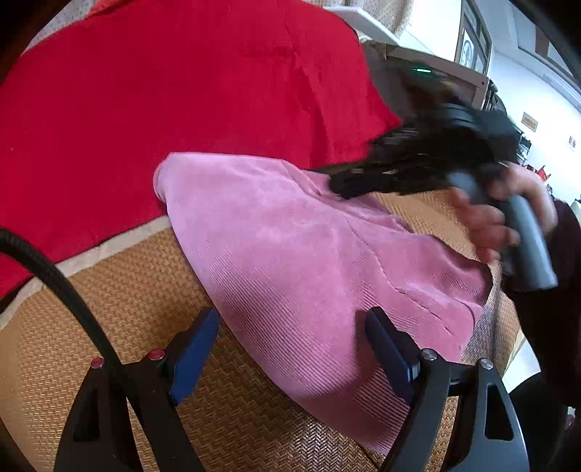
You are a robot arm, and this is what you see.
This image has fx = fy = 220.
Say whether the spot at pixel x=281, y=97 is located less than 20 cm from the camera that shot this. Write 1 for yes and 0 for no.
0
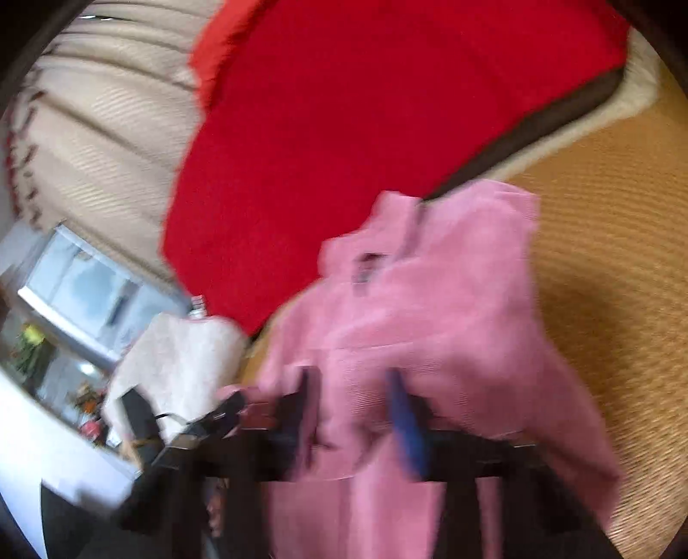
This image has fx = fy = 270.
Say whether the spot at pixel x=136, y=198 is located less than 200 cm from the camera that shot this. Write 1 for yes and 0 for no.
1
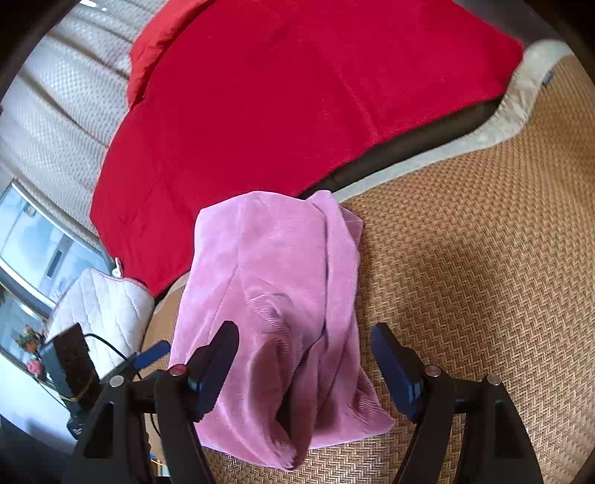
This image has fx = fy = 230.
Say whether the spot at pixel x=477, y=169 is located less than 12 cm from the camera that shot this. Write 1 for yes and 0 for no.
0
